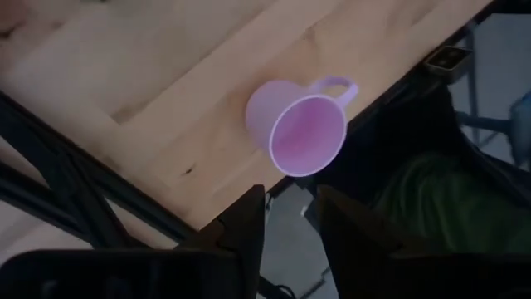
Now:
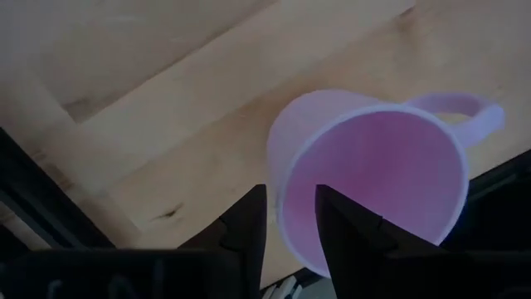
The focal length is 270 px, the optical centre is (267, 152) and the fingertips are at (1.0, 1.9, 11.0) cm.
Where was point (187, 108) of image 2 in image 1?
[193, 102]
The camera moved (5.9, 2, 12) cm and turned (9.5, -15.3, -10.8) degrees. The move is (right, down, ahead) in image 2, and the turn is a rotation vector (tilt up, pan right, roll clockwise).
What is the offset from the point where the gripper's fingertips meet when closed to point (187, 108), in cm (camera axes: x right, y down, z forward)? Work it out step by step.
Same point in image 1: (193, 102)
Lens distortion: small
With the camera's turn undone = (193, 102) rotated by (-9.5, 15.3, 10.8) degrees = (273, 143)
Disparity in x = 273 - 187 = 86 px
Pixels from centre = 273 - 267 = 6 px
Depth = (focal length × move right - pixels from centre × move ahead) / disparity = (270 × 5.9 - 6 × 12) / 86 = (1593 - 72) / 86 = 1521 / 86 = 17.7 cm
Right of the camera = (x - centre x) × depth / focal length = (187 - 267) × 17.7 / 270 = -5.2 cm
Down from the camera = (y - centre y) × depth / focal length = (108 - 152) × 17.7 / 270 = -2.9 cm
From the fingertips = (right, down, depth) - fingertips = (-5.2, -2.9, 17.7) - (1.0, 1.9, 11.0) = (-6.2, -4.8, 6.7) cm
Between the fingers? no
